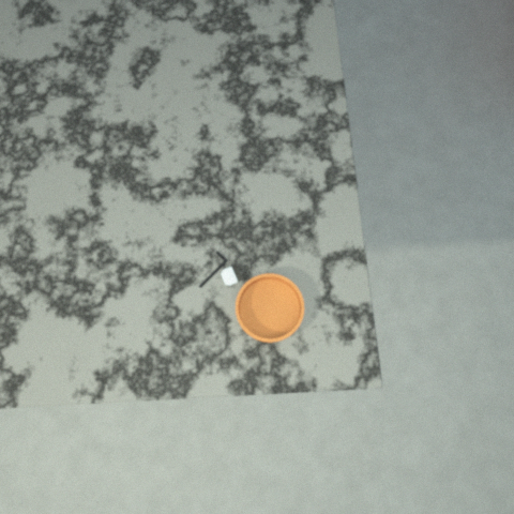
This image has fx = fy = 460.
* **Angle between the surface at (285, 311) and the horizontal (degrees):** 0 degrees
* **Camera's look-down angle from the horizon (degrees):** 74 degrees
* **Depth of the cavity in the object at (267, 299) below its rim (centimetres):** 1.5 cm
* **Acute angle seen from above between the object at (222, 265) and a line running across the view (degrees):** 47 degrees
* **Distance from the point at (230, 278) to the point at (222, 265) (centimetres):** 2.7 cm
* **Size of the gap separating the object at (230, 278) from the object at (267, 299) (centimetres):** 1.1 cm
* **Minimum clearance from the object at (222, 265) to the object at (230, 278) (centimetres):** 0.5 cm
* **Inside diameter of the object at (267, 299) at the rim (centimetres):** 9.0 cm
